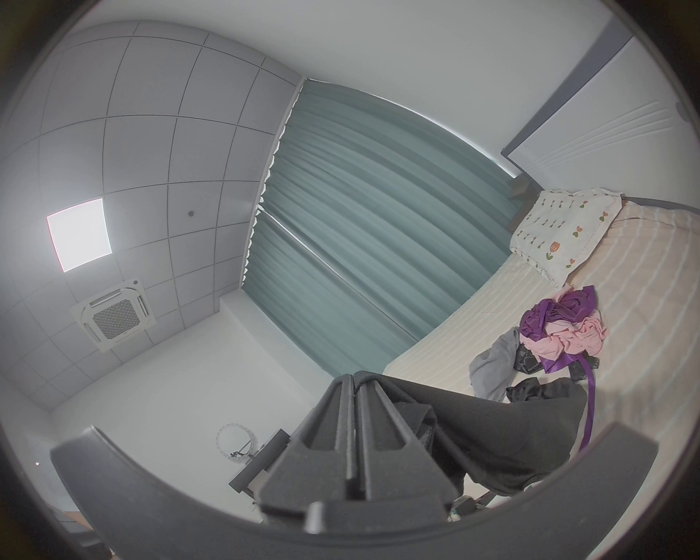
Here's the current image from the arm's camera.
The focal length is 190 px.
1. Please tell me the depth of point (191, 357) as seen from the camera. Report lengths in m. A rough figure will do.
2.3 m
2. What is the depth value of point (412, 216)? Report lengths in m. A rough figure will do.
1.5 m
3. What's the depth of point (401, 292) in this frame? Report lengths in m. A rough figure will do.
1.8 m
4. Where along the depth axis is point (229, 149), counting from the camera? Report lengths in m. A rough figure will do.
1.5 m
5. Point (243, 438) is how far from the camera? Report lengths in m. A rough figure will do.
1.9 m
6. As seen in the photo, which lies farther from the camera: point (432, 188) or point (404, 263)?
point (404, 263)
